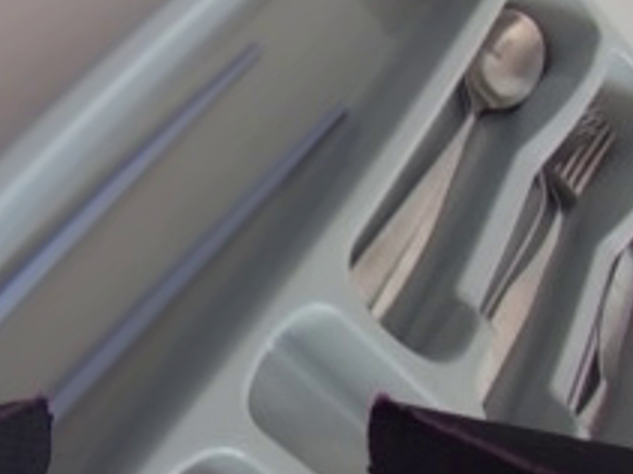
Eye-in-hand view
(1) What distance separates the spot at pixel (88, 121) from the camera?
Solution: 18.2 cm
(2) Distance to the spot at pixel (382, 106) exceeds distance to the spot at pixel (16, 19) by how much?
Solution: 4.3 cm
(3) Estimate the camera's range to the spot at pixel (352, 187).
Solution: 21.8 cm
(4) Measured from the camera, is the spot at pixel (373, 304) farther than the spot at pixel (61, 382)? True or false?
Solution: true
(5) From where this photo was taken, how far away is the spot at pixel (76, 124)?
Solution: 17.8 cm
